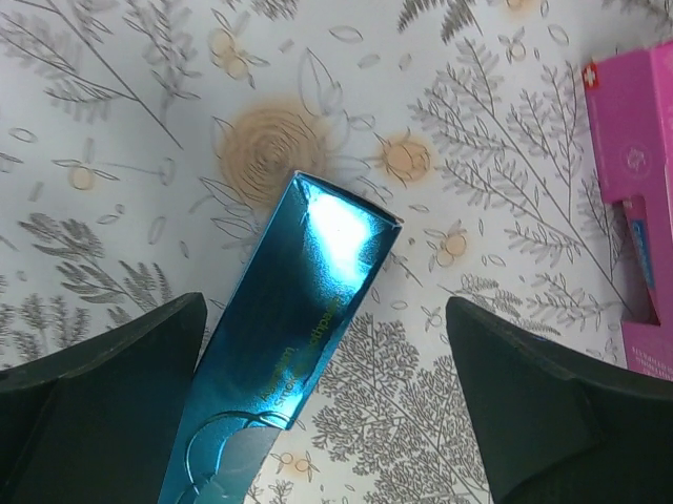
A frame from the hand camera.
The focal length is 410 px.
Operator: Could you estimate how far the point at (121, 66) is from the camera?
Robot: ~0.158m
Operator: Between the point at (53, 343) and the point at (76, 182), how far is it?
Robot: ~0.071m
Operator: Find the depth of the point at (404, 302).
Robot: ~0.191m
